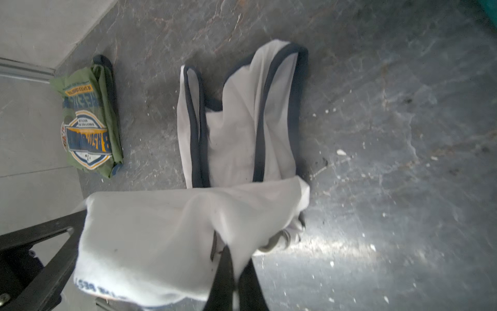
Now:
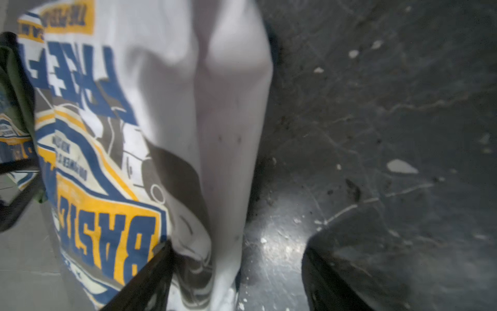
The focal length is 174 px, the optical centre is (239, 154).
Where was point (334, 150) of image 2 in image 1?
[318, 146]
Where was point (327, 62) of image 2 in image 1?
[317, 112]
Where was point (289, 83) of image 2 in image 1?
[302, 118]
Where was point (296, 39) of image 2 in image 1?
[306, 101]
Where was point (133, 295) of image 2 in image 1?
on the gripper
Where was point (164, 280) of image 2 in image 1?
on the gripper
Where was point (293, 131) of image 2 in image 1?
[302, 137]
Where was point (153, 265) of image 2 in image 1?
on the gripper
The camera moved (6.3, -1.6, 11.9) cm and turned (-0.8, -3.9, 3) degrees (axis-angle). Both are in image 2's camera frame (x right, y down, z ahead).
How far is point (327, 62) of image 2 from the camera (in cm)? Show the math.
Same point in image 1: (317, 112)
Lens distortion: small, but non-square pixels can throw off triangulation
Depth by eye ≈ 7.6 cm
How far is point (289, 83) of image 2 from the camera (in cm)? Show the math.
Same point in image 1: (302, 118)
Lens distortion: small
With the camera's turn undone = (302, 118) rotated by (0.8, 3.9, -3) degrees = (314, 111)
Parallax in y = 111 - 83 = 28 px
Pixels from centre = 111 - 154 = -43 px
Depth = (focal length · move down - pixels from centre · move ahead) / parallax = (174 · (-1.6) - (-43) · 11.9) / 28 = (-278.4 - (-511.7)) / 28 = 233.3 / 28 = 8.3 cm
